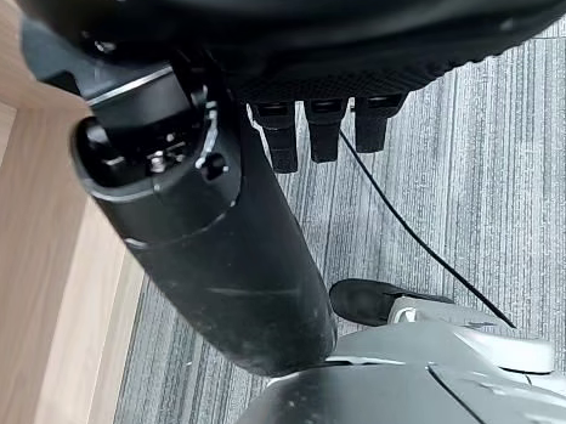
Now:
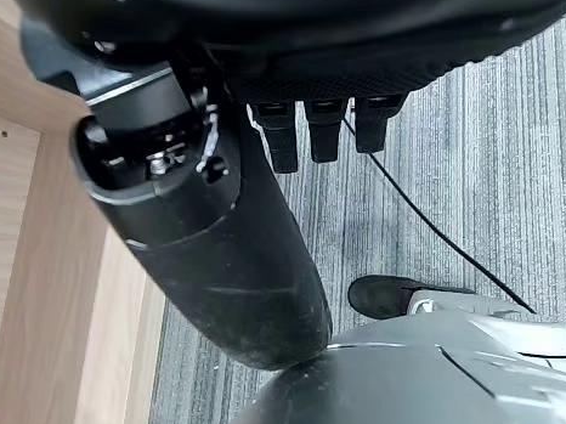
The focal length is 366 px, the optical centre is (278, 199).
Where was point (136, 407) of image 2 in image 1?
[103, 401]
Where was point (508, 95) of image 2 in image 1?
[497, 109]
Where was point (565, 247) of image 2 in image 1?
[541, 262]
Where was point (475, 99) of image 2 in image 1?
[465, 110]
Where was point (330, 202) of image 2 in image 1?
[317, 203]
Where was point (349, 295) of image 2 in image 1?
[328, 297]
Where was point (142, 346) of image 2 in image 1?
[113, 339]
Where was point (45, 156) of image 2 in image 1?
[21, 134]
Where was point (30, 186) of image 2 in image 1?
[3, 165]
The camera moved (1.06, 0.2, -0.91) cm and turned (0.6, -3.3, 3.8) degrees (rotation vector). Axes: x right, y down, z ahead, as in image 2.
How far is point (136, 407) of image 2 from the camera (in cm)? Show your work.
Same point in image 1: (103, 401)
Lens distortion: small
Without the rotation = (103, 401) rotated by (-0.6, 3.3, -3.8) degrees = (141, 411)
Shift in x = 141 - 136 = 5 px, too small to triangulate
Depth by eye ≈ 60.3 cm
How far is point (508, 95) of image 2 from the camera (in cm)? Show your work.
Same point in image 1: (497, 109)
Lens distortion: small
Without the rotation = (497, 109) rotated by (-0.6, 3.3, -3.8) degrees = (519, 94)
Shift in x = 519 - 508 = 11 px
Pixels from centre = 519 - 278 = 241 px
Depth = (focal length × move right - pixels from centre × move ahead) / shift = (366 × 1.06 - 241 × (-0.91)) / 11 = (387.96 - (-219.31)) / 11 = 607.27 / 11 = 55.2 cm
